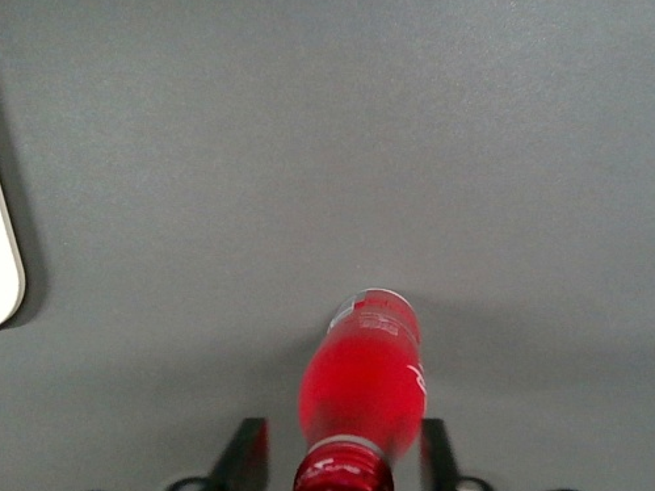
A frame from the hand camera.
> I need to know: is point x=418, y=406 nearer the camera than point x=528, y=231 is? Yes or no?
Yes.
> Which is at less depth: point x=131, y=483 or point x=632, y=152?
Point x=632, y=152.
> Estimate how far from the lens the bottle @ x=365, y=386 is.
17.4 centimetres.
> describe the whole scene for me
The view is mostly a plain grey surface with soft shadows on it. A shiny red bottle with white markings is between two dark gripper fingers at the bottom. The rounded edge of a white object pokes in from the left.
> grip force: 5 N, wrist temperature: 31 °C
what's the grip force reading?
5 N
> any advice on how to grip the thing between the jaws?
Gently, around the sides, keeping it upright.
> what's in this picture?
A red bottle sits between dark gripper jaws over a plain grey surface, with part of a white object at the left edge.
